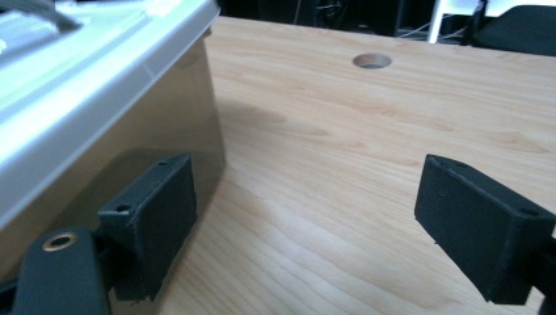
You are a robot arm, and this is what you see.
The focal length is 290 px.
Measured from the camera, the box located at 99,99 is 117 mm away.
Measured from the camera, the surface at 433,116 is 276 mm away.
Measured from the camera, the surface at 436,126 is 263 mm away.
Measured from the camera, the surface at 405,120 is 276 mm away.
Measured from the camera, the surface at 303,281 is 173 mm away.
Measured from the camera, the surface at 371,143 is 256 mm away.
